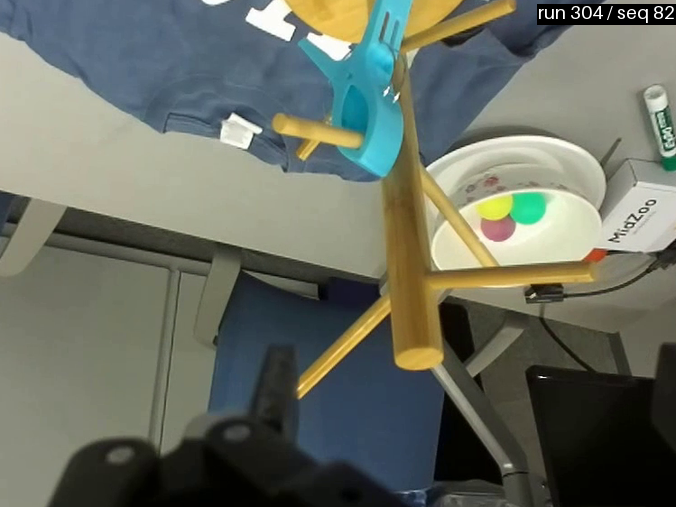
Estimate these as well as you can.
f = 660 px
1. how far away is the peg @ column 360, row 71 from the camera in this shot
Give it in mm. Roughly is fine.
380 millimeters
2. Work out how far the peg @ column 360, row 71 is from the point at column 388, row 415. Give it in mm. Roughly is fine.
967 millimeters
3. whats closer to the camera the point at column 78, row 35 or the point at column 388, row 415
the point at column 78, row 35
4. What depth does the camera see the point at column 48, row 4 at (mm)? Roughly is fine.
548 millimeters
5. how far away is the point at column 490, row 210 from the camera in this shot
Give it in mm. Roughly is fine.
705 millimeters
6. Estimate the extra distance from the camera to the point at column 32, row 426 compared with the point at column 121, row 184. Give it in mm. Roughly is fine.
1022 millimeters
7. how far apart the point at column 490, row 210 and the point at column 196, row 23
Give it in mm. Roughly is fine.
347 millimeters
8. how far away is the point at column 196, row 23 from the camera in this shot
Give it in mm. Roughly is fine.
566 millimeters
